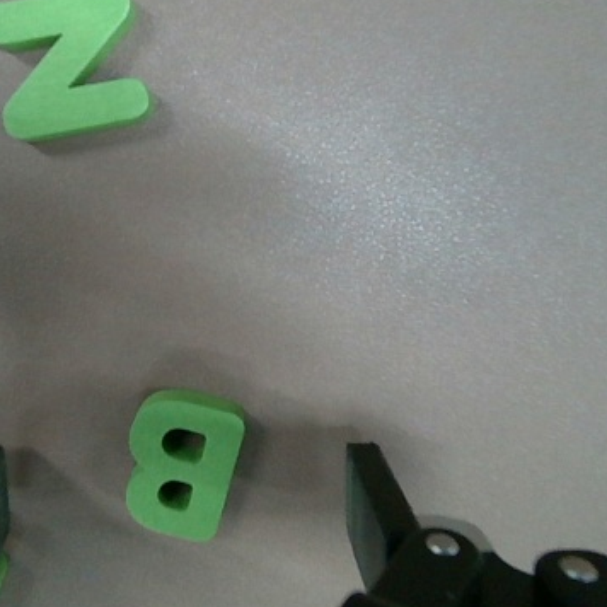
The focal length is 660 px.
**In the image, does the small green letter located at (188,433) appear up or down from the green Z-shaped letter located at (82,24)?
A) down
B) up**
A

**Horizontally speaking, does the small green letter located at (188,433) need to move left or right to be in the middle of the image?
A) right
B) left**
A

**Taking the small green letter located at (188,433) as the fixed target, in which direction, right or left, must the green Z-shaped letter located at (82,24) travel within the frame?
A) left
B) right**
B

